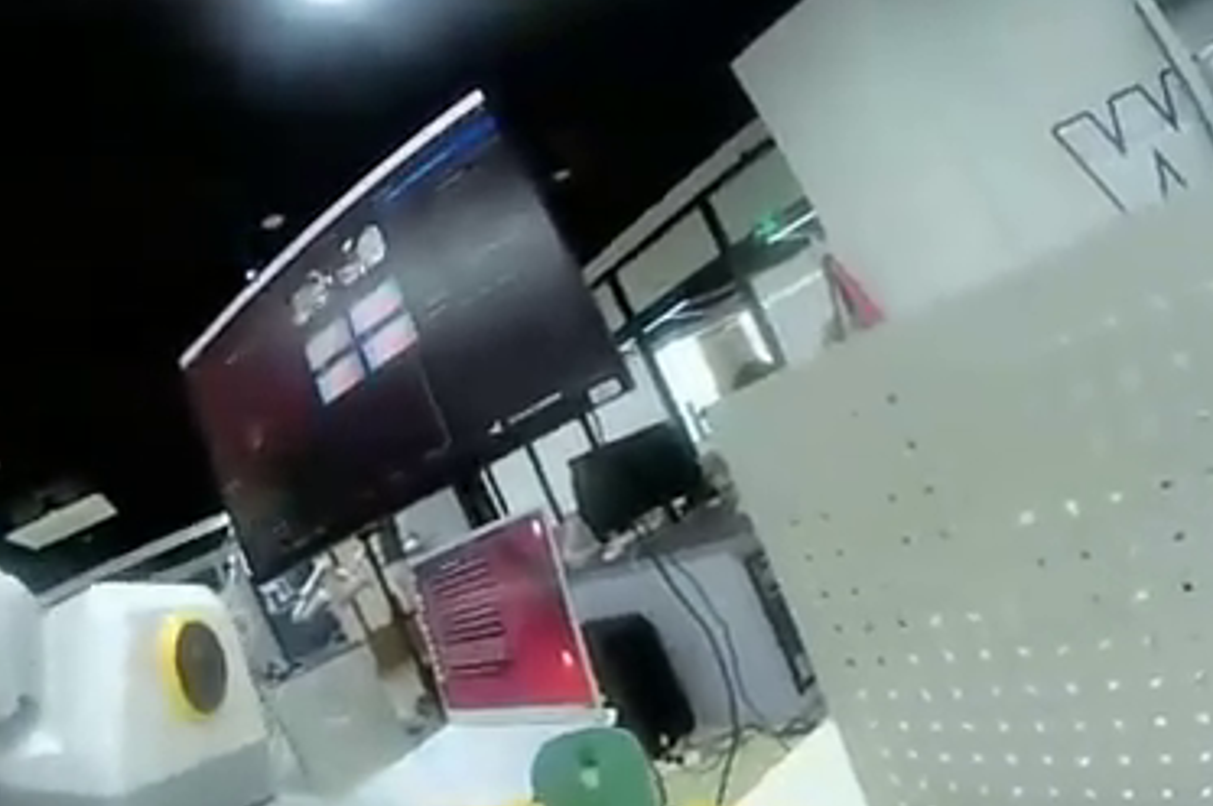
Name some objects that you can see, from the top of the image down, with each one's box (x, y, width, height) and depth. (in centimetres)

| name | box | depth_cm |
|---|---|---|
| large black monitor | [182, 94, 442, 484] | 68.0 |
| black computer monitor | [572, 422, 137, 118] | 320.6 |
| black office chair | [582, 614, 114, 143] | 264.4 |

